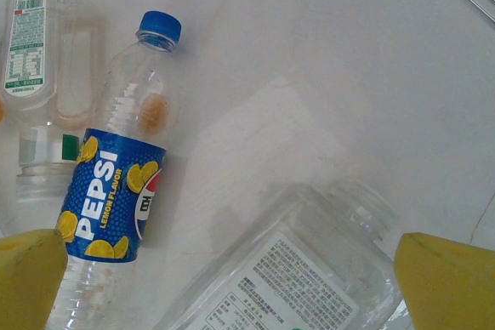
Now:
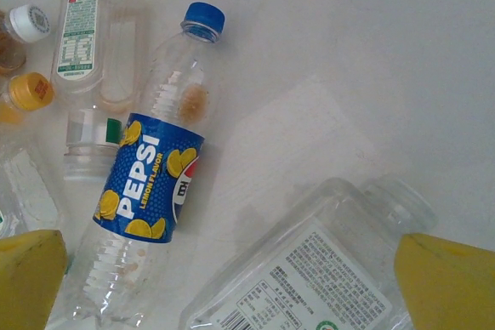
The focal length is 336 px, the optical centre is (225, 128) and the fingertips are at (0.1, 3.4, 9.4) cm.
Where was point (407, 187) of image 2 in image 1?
[367, 188]
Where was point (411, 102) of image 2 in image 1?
[368, 103]
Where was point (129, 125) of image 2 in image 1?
[85, 141]
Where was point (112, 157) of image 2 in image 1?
[69, 176]
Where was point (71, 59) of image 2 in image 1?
[19, 74]
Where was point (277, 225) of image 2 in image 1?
[244, 235]
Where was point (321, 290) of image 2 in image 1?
[290, 298]
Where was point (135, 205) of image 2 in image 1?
[95, 225]
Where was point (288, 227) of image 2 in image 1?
[254, 236]
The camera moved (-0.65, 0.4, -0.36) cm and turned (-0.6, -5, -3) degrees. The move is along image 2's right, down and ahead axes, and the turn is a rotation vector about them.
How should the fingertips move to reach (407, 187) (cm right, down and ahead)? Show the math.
Same point in image 1: (367, 188)
Lens distortion: small
With the camera's turn undone = (367, 188) rotated by (0.6, 5, 3) degrees = (399, 195)
Parallax in x = 399 - 407 = -8 px, too small to triangulate
Estimated depth: about 19.4 cm
Right of the camera: about 10.7 cm
Down from the camera: about 3.5 cm
From the fingertips = (right, down, depth) - fingertips = (10.7, 3.5, 19.4) - (0.1, 3.4, 9.4) = (10.6, 0.1, 10.0) cm
Would the fingertips close on that exact spot? no
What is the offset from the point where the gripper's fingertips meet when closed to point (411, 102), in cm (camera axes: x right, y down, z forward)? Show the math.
Same point in image 1: (368, 103)
Lens distortion: small
With the camera's turn undone = (368, 103) rotated by (0.6, 5, 3) degrees = (405, 107)
Parallax in x = 405 - 411 = -6 px, too small to triangulate
Estimated depth: about 24.0 cm
Right of the camera = (x - centre x) * depth / focal length = (411 - 225) * 24.0 / 336 = 13.3 cm
Down from the camera = (y - centre y) * depth / focal length = (102 - 128) * 24.0 / 336 = -1.9 cm
From the fingertips = (right, down, depth) - fingertips = (13.3, -1.9, 24.0) - (0.1, 3.4, 9.4) = (13.2, -5.3, 14.6) cm
Would the fingertips close on that exact spot? no
